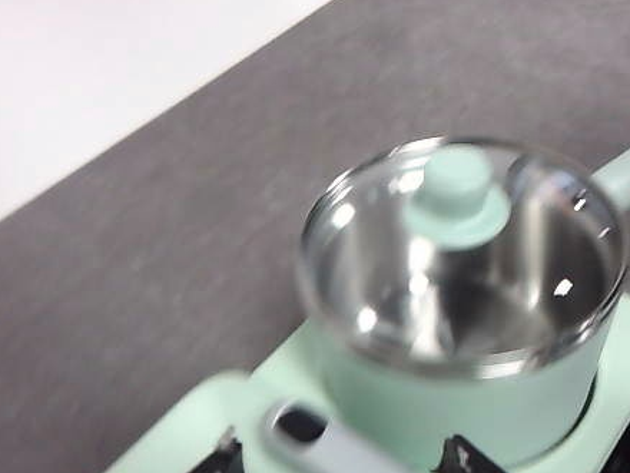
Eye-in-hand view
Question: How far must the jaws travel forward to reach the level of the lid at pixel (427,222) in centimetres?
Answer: 18.2 centimeters

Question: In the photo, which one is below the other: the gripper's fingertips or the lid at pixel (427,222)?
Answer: The gripper's fingertips

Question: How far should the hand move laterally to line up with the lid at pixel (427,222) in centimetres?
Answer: Right by 3.9 centimeters

